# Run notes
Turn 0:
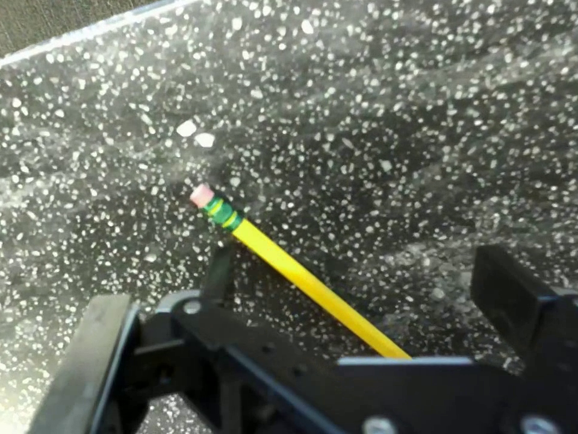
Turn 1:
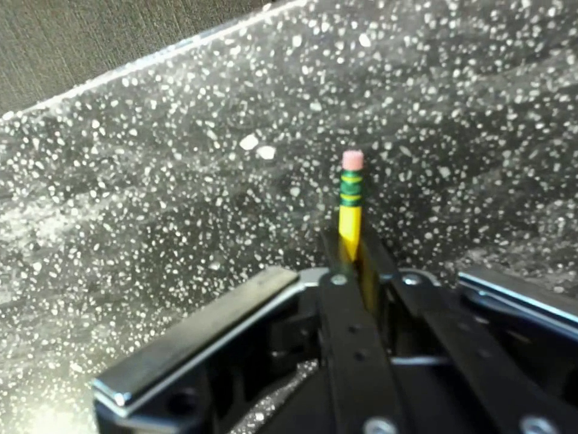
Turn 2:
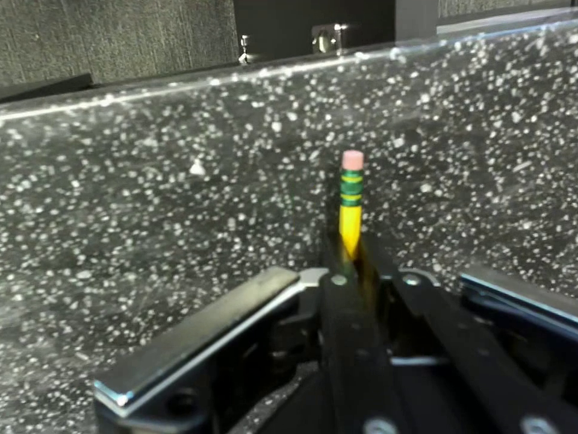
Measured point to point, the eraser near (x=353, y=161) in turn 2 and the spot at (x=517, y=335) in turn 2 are 3 in apart.
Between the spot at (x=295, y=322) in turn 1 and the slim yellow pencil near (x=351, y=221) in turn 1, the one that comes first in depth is the spot at (x=295, y=322) in turn 1.
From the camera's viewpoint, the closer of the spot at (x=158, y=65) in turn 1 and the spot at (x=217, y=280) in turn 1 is the spot at (x=158, y=65) in turn 1.
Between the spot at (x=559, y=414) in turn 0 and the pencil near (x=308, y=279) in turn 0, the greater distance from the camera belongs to the pencil near (x=308, y=279) in turn 0.
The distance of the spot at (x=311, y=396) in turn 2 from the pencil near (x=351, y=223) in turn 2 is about 3 in.
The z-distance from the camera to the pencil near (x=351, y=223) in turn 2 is 6 in.
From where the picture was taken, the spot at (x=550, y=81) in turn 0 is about 6 in away.
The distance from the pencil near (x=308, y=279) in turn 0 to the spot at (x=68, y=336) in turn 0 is 4 in.
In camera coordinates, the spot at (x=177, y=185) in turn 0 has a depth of 6 in.
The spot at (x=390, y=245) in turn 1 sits 7 in from the camera.
